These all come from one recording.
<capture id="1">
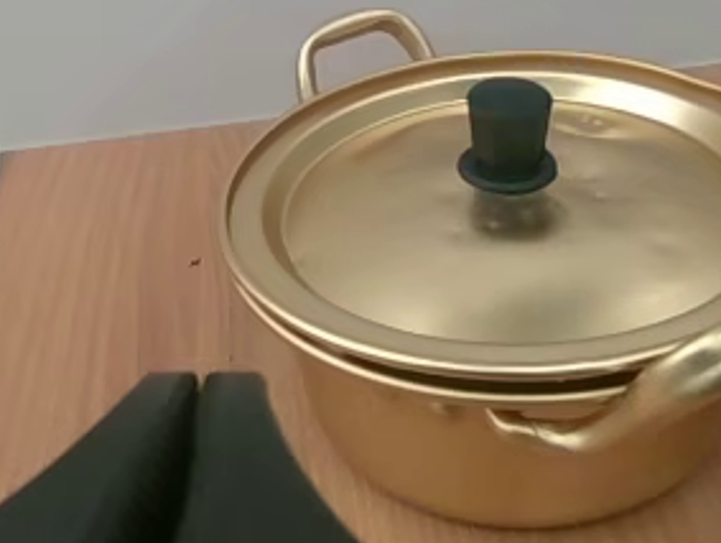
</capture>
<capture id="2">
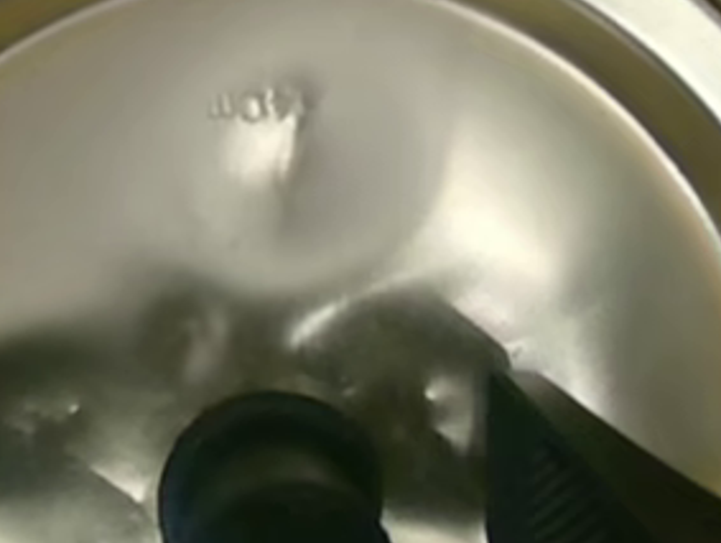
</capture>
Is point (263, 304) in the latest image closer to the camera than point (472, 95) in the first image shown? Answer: Yes
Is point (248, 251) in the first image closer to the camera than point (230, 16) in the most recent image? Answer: No
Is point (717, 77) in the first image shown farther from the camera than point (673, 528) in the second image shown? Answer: Yes
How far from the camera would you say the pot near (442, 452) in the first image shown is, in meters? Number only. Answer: 0.261
